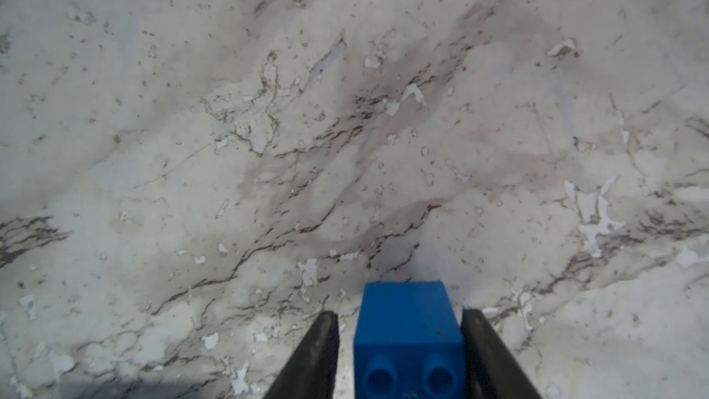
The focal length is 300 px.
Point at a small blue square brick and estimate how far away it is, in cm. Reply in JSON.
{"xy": [408, 341], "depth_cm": 8.1}
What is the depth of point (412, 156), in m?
0.12
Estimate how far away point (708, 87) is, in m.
0.12
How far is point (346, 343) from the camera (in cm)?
12.3
